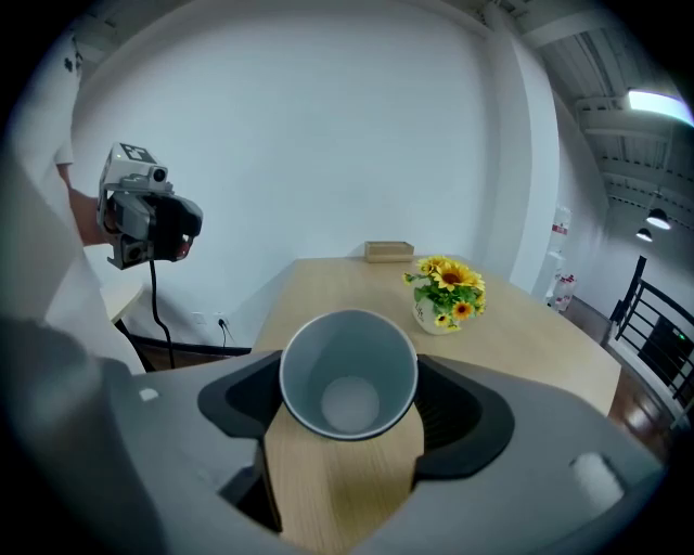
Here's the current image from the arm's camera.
the surface at 429,340 distance to camera (cm) = 33.4
measured depth of the surface at 433,152 (cm) = 69.3
which farther the surface at 299,143 or the surface at 477,201 = surface at 477,201
viewer distance to the surface at 299,193 (cm) = 72.1
spatial distance the surface at 382,252 to the surface at 361,178 (cm) = 37.6
the surface at 361,178 distance to camera (cm) = 72.6
the surface at 382,252 observed depth (cm) = 77.9
